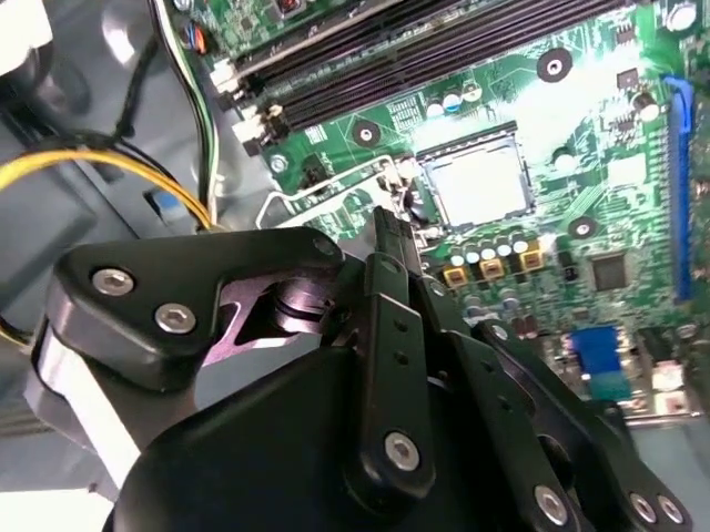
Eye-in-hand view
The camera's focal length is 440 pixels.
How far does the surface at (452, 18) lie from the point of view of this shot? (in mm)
Roughly 153 millimeters.

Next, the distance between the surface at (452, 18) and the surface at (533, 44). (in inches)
Around 1.2 inches, point to point.

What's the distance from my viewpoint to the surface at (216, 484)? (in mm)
Its depth is about 54 millimeters.

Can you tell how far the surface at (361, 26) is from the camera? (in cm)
The camera is 15.5 centimeters from the surface at (361, 26).

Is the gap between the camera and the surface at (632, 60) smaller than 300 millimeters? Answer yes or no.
Yes

